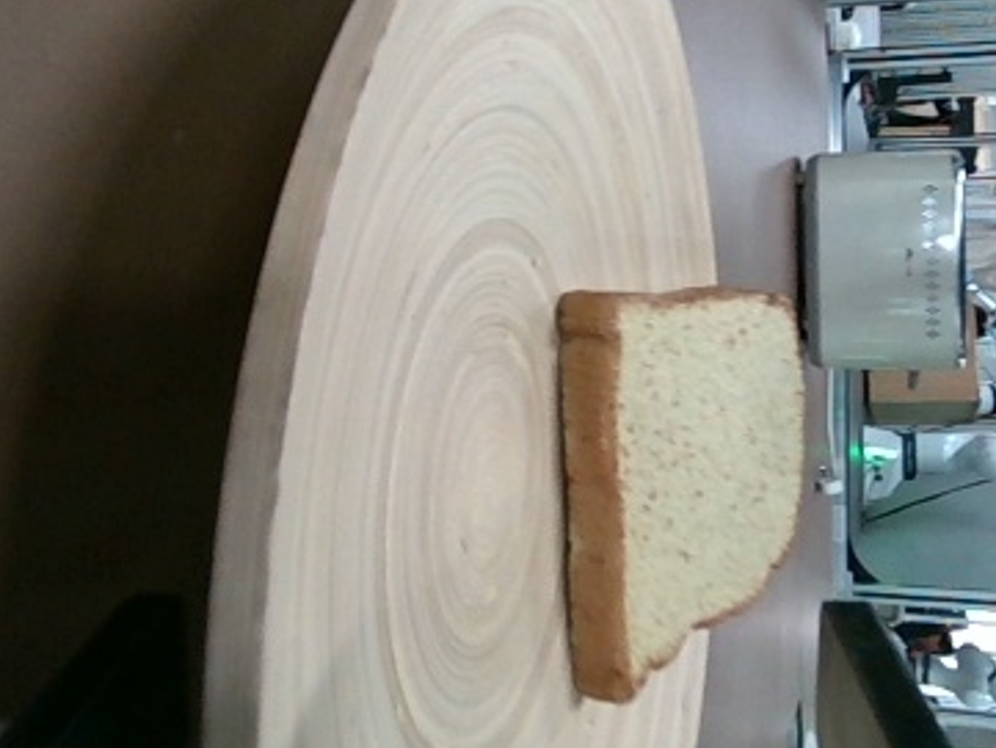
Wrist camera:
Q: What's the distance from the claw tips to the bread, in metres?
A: about 0.178 meters
